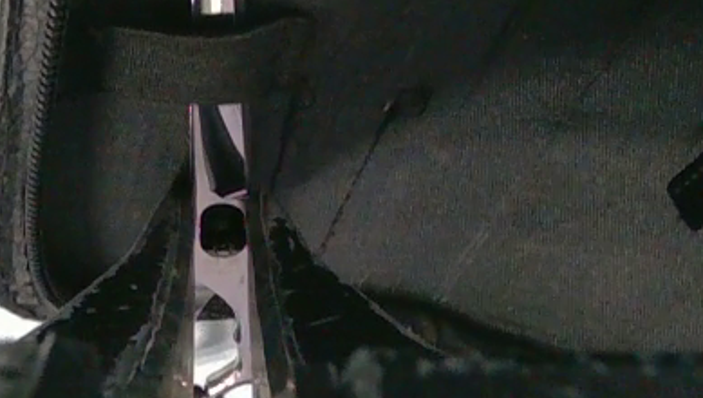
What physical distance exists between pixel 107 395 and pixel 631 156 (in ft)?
0.505

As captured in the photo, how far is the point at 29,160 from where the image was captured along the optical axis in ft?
0.413

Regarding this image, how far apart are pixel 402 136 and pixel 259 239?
4.9 cm

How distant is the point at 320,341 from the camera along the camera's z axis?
80mm

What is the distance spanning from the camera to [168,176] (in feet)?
0.481

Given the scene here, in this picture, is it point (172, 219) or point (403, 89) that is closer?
point (172, 219)

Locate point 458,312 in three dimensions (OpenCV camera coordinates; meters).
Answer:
(0.026, 0.028, 0.207)

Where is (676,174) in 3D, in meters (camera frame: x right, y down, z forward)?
(0.068, -0.006, 0.178)

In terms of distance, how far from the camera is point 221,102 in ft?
0.415

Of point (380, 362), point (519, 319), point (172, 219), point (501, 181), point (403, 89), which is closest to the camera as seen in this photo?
point (380, 362)

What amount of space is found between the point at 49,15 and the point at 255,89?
0.037 metres

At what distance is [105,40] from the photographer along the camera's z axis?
11.6cm

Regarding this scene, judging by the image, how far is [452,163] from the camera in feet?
0.541

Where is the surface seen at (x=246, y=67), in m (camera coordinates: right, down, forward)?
(-0.017, -0.021, 0.124)

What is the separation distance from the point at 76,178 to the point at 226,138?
0.102ft

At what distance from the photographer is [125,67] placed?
12.0 cm

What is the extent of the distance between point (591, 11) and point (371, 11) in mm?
40

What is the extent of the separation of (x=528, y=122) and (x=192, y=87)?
70 millimetres

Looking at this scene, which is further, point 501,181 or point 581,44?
point 501,181

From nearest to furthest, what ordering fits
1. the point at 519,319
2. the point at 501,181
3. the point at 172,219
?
the point at 172,219 → the point at 501,181 → the point at 519,319

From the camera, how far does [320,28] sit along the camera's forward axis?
0.130 metres

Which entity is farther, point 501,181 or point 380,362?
point 501,181

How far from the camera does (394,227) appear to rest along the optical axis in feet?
0.578
